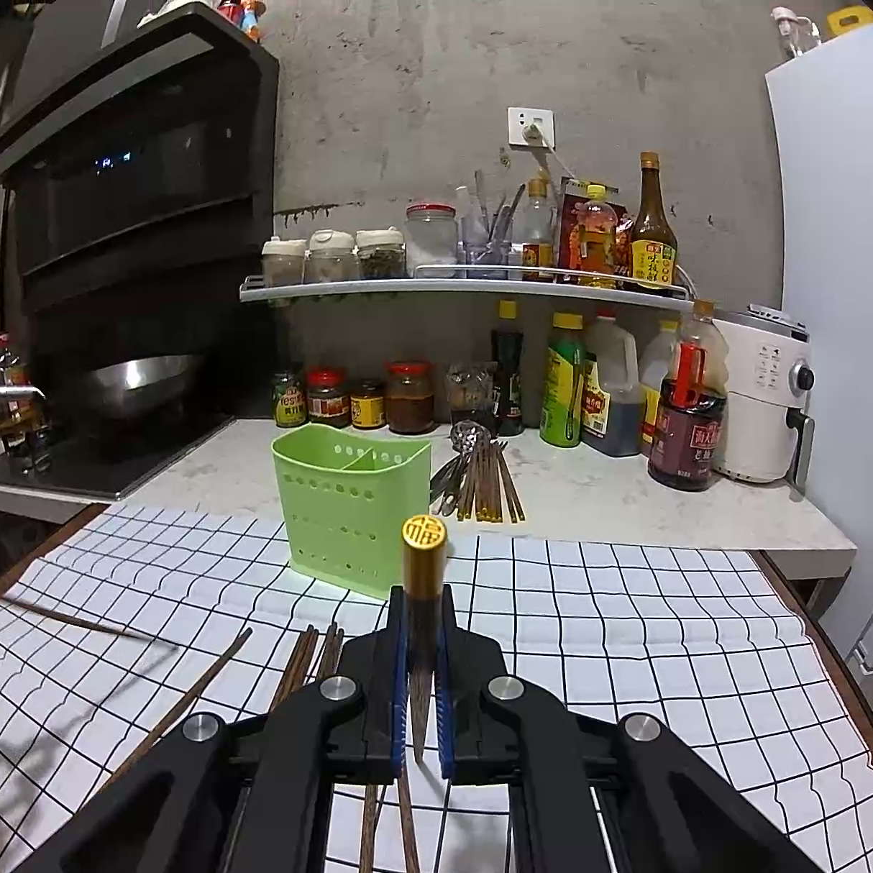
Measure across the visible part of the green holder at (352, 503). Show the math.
True size ≈ 15.7 cm
Edge pixels: (334, 584), (357, 431)
Apparent size = √((357 - 334)² + (584 - 431)²) = 155 px
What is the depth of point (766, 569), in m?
0.418
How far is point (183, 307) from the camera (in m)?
0.826
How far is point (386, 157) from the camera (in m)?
0.673
